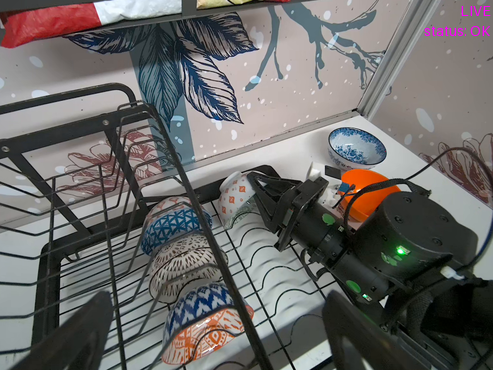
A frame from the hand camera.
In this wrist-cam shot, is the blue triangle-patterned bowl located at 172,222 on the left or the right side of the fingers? left
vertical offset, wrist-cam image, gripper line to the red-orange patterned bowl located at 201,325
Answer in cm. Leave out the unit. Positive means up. -14.4
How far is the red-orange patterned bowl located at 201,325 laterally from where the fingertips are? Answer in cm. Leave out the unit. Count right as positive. -1.5
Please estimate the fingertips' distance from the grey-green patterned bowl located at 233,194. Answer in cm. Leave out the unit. 24.9
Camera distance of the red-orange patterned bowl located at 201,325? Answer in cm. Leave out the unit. 22.7
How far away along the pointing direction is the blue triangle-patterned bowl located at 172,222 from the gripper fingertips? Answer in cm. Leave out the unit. 18.6
